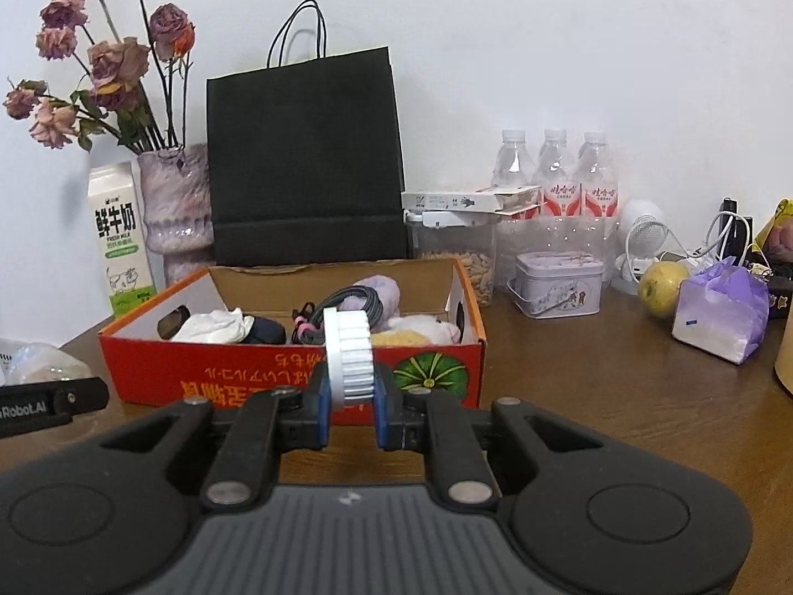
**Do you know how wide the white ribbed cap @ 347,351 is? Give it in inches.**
For the white ribbed cap @ 347,351, the width is 0.6 in.

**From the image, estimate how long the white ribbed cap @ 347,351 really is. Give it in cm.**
The estimate for the length of the white ribbed cap @ 347,351 is 3.2 cm.

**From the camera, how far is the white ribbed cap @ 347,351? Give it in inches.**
From the viewpoint of this photo, the white ribbed cap @ 347,351 is 5.1 in away.

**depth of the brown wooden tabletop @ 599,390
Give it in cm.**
The brown wooden tabletop @ 599,390 appears at a camera distance of 29.7 cm.

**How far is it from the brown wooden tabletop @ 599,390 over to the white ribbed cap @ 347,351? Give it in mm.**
The distance separating the brown wooden tabletop @ 599,390 and the white ribbed cap @ 347,351 is roughly 282 mm.

